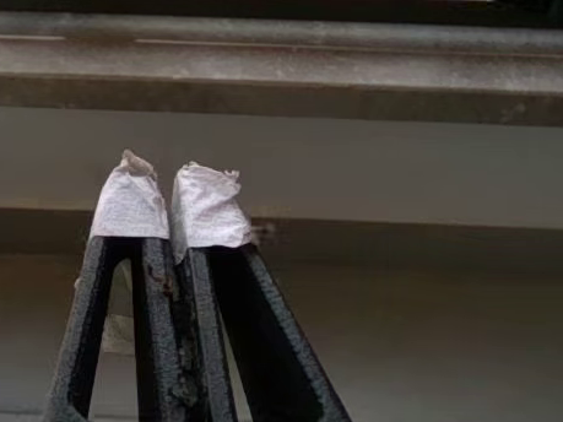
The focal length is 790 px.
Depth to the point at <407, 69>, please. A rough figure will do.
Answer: ~92 centimetres
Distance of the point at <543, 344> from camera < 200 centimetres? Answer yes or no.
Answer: Yes
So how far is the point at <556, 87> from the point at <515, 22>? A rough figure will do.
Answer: ~9 centimetres
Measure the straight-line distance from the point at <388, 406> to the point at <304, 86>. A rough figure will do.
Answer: ~36 centimetres
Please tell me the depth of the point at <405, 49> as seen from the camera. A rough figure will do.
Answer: ~94 centimetres
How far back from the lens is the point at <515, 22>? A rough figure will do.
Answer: ~96 centimetres
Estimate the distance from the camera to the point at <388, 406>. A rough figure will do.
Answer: ~94 centimetres
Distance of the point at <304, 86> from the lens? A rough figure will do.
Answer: ~88 centimetres
